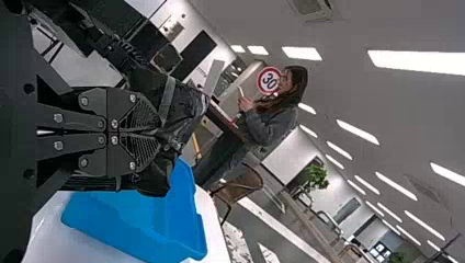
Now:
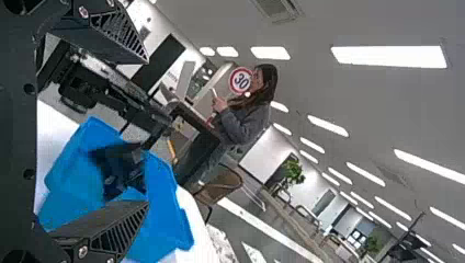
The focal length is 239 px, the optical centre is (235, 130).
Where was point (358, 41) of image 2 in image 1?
[398, 44]
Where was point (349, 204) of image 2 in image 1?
[375, 215]
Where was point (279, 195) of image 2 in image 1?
[300, 198]
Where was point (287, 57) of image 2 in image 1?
[319, 58]
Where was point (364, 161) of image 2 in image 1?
[395, 172]
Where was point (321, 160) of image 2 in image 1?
[348, 167]
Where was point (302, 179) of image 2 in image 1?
[325, 184]
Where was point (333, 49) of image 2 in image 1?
[370, 53]
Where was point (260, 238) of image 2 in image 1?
[277, 240]
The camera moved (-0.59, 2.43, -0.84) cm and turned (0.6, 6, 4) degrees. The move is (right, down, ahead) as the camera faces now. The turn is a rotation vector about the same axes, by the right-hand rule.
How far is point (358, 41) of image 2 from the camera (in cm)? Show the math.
Same point in image 1: (398, 44)
Lens distortion: small
Corrected for the turn = (398, 44) rotated by (-0.6, -6, -4) degrees = (357, 42)
Parallax in x = 357 - 358 = -1 px, too small to triangulate
Depth ≈ 271.8 cm
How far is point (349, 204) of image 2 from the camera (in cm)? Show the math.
Same point in image 1: (375, 215)
Lens distortion: small
Corrected for the turn = (375, 215) rotated by (-0.6, -6, -4) degrees = (349, 205)
Parallax in y = 205 - 204 = 1 px, too small to triangulate
Depth ≈ 790.2 cm
